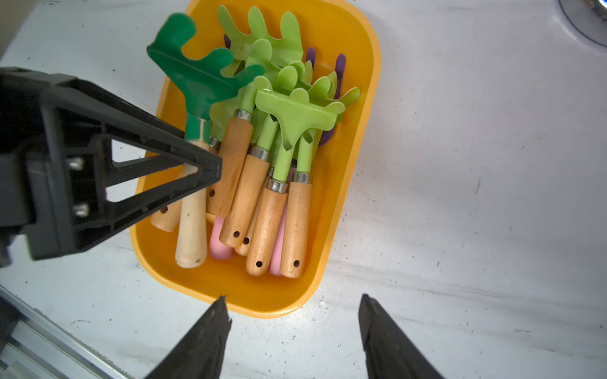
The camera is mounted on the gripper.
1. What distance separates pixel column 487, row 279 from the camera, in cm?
22.4 cm.
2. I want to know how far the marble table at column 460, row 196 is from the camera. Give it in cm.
22.6 cm.
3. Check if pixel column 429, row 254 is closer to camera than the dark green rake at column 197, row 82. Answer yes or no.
No.
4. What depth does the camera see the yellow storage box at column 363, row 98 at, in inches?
6.7 in.
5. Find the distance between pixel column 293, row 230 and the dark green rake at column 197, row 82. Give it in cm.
13.4 cm.
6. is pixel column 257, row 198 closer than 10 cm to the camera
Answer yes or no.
No.
